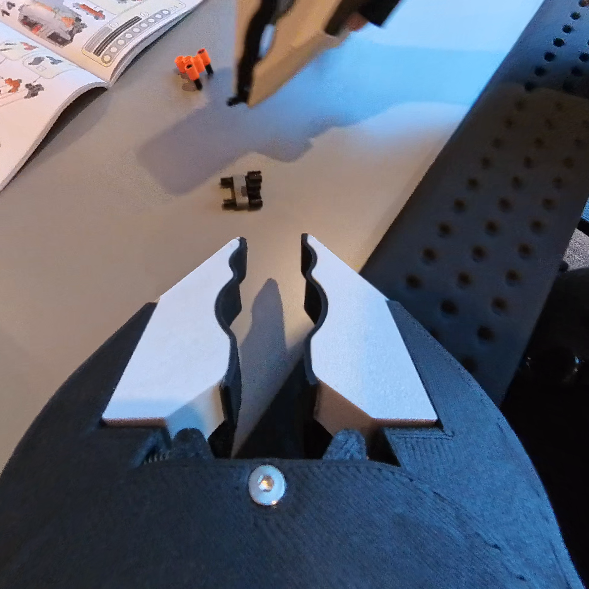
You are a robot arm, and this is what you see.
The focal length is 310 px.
How far away from the viewer does the open instruction booklet at 25,49 sit? 182 millimeters
the black perforated strip at 499,218 further than 400 millimeters from cam
Answer yes or no. No
Need to know if the pin at 235,101 is further from the camera than point 275,500. Answer yes or no. Yes
Is point 472,537 nearer the camera than point 308,187 is? Answer yes or no. Yes
